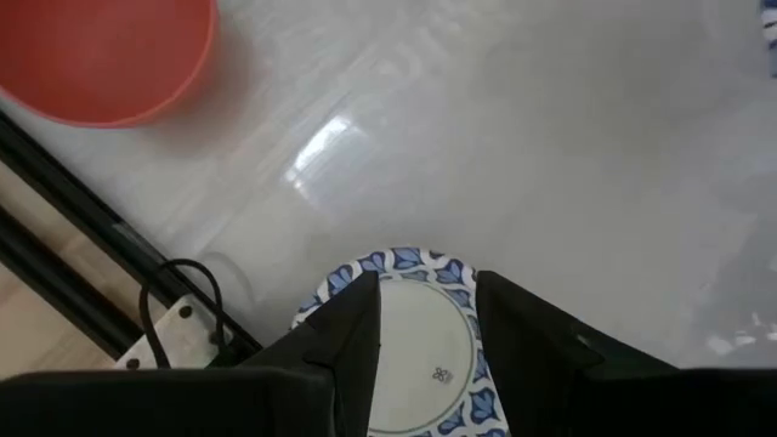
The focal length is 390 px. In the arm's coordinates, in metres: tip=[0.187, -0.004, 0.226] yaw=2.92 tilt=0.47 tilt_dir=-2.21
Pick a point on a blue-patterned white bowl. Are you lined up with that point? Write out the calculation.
Blue-patterned white bowl: at (418, 334)
Where the gripper would land: (353, 265)
Offset right in the image ≈ 0.054 m
Offset up in the image ≈ -0.059 m
Image right, in the arm's axes = (cos(yaw), sin(yaw)) = (cos(2.92), sin(2.92)) = (-0.976, 0.220)
Image up, in the arm's axes = (-sin(yaw), cos(yaw)) = (-0.220, -0.976)
Move = offset right · image right + offset up · image up = 0.054 · (-0.976, 0.220) + (-0.059) · (-0.220, -0.976) = (-0.040, 0.069) m
New position = tip + move = (0.187, -0.004) + (-0.040, 0.069) = (0.147, 0.065) m
Distance to move = √((-0.040)² + 0.069²) = 0.080 m
Lined up (within 0.02 m)? 0.080 ≥ 0.02, so no
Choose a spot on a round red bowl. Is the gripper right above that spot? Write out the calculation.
Round red bowl: at (108, 55)
Where the gripper would land: (353, 265)
Offset right in the image ≈ -0.184 m
Offset up in the image ≈ 0.158 m
Image right, in the arm's axes = (cos(yaw), sin(yaw)) = (cos(2.92), sin(2.92)) = (-0.976, 0.220)
Image up, in the arm's axes = (-sin(yaw), cos(yaw)) = (-0.220, -0.976)
Move = offset right · image right + offset up · image up = -0.184 · (-0.976, 0.220) + 0.158 · (-0.220, -0.976) = (0.145, -0.195) m
New position = tip + move = (0.187, -0.004) + (0.145, -0.195) = (0.332, -0.199) m
Distance to move = √(0.145² + (-0.195)²) = 0.243 m
Lined up (within 0.02 m)? 0.243 ≥ 0.02, so no
